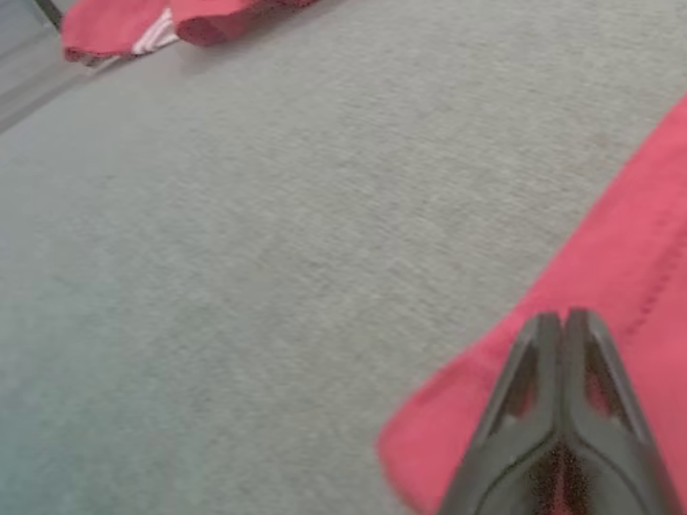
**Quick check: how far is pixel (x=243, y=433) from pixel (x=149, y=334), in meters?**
That's roughly 0.06 meters.

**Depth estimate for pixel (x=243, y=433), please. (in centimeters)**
Looks like 18 centimeters.

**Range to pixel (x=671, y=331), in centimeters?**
I'd estimate 9 centimeters.

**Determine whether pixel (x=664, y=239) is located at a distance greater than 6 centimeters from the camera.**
yes

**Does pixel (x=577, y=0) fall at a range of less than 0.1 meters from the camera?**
no

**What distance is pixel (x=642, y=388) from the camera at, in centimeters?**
9 centimeters.

